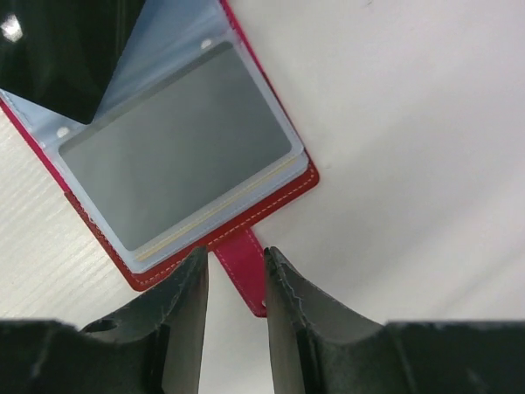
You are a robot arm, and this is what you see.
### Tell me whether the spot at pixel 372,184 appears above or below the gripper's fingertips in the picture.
The spot at pixel 372,184 appears above the gripper's fingertips in the picture.

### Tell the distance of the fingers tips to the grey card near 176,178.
The grey card near 176,178 sits 0.041 metres from the gripper's fingertips.

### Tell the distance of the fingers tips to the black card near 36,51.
The black card near 36,51 sits 0.104 metres from the gripper's fingertips.

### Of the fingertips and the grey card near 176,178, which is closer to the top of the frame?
The grey card near 176,178 is nearer the top of the frame than the fingertips.

